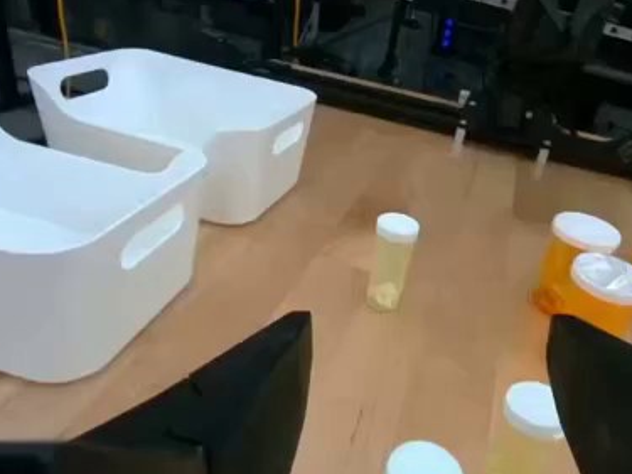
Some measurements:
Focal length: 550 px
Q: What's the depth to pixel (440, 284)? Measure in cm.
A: about 39.4 centimeters
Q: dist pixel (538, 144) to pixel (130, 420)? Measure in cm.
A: about 67.2 centimeters
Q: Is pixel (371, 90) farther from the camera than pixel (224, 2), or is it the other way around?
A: pixel (224, 2)
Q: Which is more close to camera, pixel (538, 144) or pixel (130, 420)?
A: pixel (130, 420)
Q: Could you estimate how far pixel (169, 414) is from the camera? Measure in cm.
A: about 6.8 centimeters
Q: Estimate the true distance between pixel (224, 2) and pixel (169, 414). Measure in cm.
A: about 206.9 centimeters
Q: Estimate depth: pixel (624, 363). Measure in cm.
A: about 7.6 centimeters
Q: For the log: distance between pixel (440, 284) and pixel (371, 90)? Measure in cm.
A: about 45.1 centimeters
